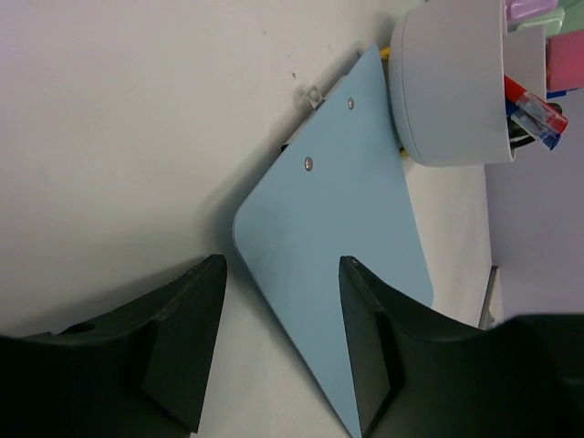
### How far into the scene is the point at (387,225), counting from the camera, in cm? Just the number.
30.4

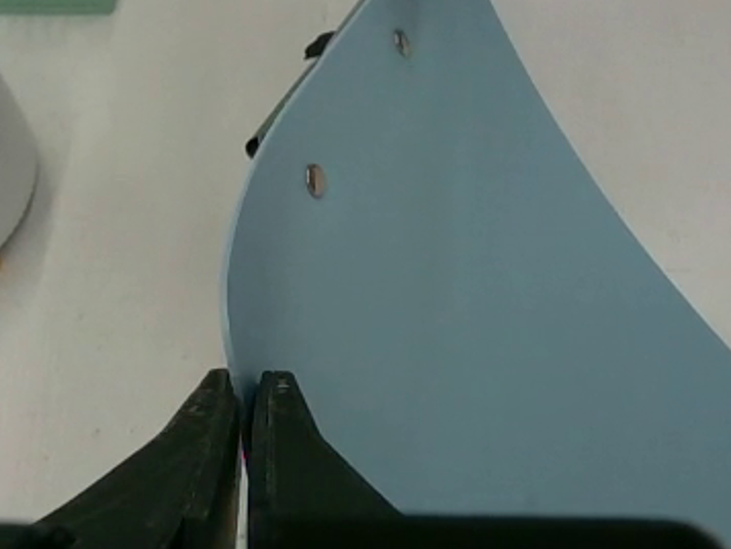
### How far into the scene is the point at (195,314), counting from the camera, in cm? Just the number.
41.0

